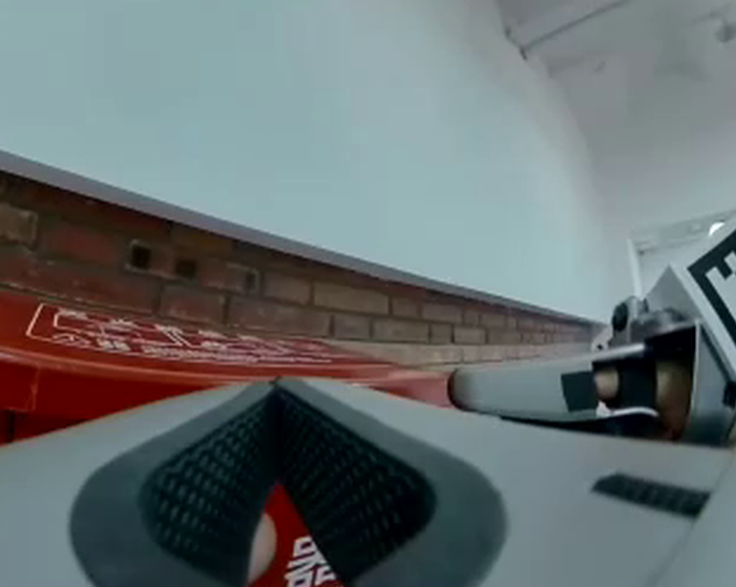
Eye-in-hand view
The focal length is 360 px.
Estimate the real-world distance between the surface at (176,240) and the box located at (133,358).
40.3 cm

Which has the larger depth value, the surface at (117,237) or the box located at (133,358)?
the surface at (117,237)

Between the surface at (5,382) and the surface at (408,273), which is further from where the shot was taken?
the surface at (408,273)

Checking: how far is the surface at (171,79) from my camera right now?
35.2 cm

